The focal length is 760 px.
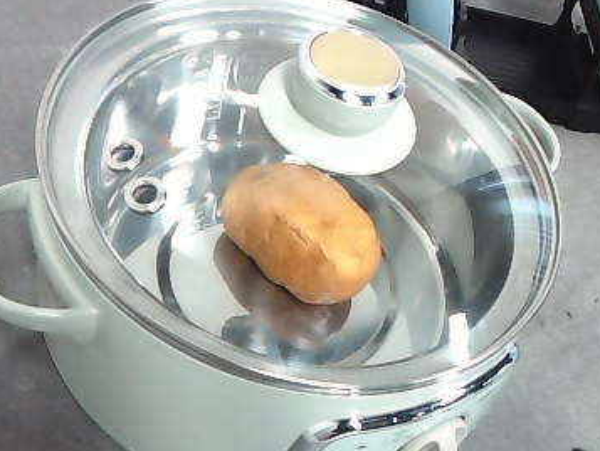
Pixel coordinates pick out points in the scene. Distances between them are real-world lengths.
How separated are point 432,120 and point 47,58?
0.29 m

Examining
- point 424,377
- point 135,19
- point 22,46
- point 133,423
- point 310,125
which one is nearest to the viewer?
point 424,377

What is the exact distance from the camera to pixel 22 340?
42.6 cm

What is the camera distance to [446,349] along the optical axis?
0.31 meters

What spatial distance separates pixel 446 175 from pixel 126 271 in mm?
209

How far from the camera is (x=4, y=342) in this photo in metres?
0.42

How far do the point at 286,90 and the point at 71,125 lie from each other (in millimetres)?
94

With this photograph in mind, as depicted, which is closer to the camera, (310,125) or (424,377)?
(424,377)

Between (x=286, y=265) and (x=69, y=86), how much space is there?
13.0cm

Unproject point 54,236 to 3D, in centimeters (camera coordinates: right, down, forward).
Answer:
(-9.7, 0.5, 31.6)

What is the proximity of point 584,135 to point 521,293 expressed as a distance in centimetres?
36.0

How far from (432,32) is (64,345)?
338 mm

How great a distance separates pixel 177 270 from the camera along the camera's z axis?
42.3 centimetres

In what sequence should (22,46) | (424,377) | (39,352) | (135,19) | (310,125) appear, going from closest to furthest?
(424,377), (310,125), (135,19), (39,352), (22,46)

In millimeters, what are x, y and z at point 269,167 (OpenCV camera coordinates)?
(-16, -31, 414)

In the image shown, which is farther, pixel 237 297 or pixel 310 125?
pixel 237 297

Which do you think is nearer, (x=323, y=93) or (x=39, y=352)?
(x=323, y=93)

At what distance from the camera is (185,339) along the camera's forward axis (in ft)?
0.94

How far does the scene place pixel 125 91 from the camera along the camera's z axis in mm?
385

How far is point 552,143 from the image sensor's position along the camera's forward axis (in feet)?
1.42

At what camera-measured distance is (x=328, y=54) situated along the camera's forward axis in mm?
319

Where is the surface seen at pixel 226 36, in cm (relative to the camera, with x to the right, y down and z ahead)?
(-3.9, -10.0, 42.1)

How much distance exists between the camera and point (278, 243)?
0.39 metres
